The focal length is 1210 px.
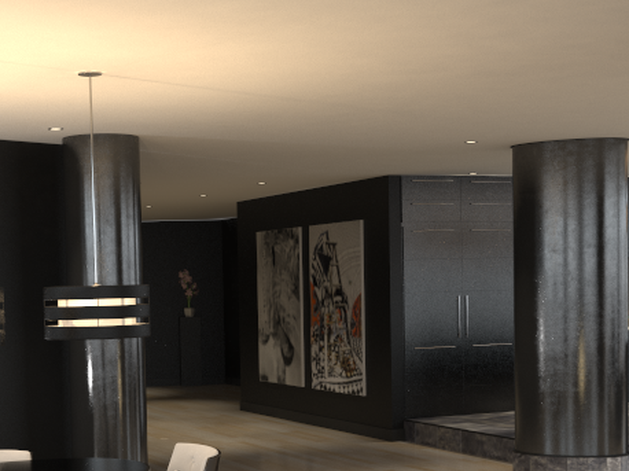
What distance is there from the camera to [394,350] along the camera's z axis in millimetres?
12589

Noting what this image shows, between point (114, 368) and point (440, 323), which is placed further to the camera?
point (440, 323)

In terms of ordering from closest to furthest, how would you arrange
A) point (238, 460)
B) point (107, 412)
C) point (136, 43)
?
1. point (136, 43)
2. point (107, 412)
3. point (238, 460)

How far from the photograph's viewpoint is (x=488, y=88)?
7169 millimetres

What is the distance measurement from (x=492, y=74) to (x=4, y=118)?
117 inches

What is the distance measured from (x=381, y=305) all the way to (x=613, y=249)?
3285mm

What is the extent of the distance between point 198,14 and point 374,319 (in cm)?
824

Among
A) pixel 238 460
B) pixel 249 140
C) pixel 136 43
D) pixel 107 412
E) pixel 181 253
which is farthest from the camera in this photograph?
pixel 181 253

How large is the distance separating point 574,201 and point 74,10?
6.07 m

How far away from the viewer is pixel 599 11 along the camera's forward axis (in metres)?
5.23

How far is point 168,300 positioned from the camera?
65.5 ft

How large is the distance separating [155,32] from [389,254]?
7638 millimetres

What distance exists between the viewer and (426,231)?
1280 centimetres

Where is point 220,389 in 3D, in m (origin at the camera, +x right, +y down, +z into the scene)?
(-1.48, 2.43, 19.07)

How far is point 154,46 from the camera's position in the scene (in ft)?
18.0

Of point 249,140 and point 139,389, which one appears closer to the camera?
point 139,389

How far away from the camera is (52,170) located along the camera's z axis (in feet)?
29.1

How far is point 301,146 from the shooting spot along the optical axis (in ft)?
31.9

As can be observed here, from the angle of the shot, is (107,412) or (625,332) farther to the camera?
(625,332)

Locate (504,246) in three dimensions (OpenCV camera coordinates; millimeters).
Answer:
(1996, 135, 13248)

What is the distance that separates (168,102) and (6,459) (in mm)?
2287

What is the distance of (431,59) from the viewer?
20.2ft

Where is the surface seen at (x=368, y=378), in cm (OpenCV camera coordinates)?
(57, 152, 1296)
